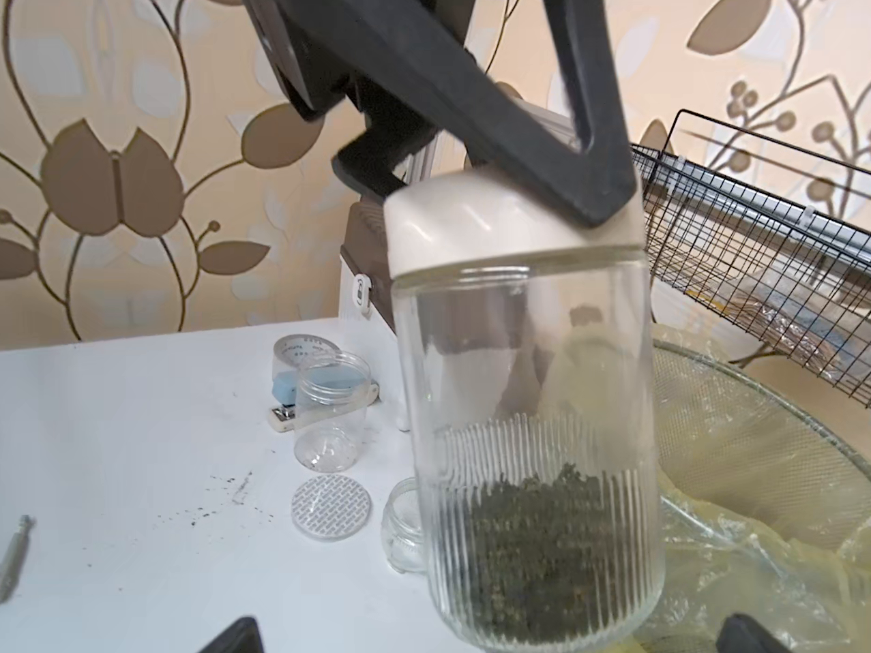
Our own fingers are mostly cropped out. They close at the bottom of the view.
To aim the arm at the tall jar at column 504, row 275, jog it three millimetres right and sixty-two millimetres up.
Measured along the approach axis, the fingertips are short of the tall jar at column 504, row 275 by forty-one millimetres.
